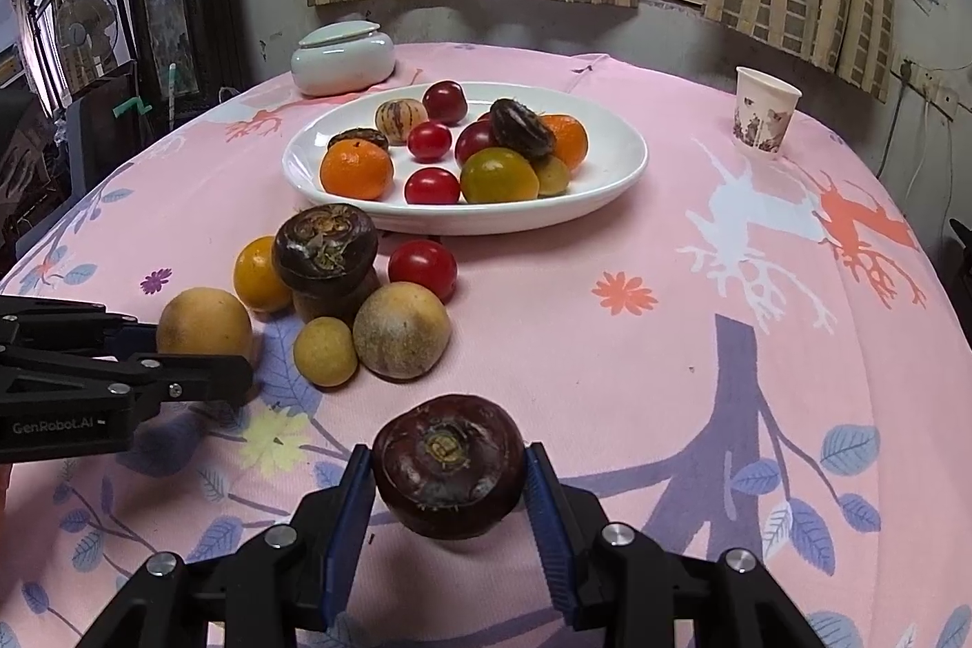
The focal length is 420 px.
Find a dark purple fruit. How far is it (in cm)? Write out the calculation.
Location: (451, 459)
Endpoints: (386, 504), (519, 432)
Span in the image = sqrt((519 - 386)**2 + (504 - 432)**2) = 151 px
Real span ~ 4.1 cm
Depth = focal length * real span / span in the image = 420 * 4.1 / 151 = 11.4 cm
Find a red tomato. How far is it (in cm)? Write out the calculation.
Location: (424, 263)
Endpoints: (393, 253), (456, 278)
Span in the image = sqrt((456 - 393)**2 + (278 - 253)**2) = 68 px
Real span ~ 3.2 cm
Depth = focal length * real span / span in the image = 420 * 3.2 / 68 = 19.8 cm
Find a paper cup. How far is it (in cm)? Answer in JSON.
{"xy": [765, 98], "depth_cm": 26.2}
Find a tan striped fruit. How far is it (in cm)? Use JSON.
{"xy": [397, 117], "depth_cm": 28.8}
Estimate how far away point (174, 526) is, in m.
0.132
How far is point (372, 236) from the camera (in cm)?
16.9
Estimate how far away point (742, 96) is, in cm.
28.6
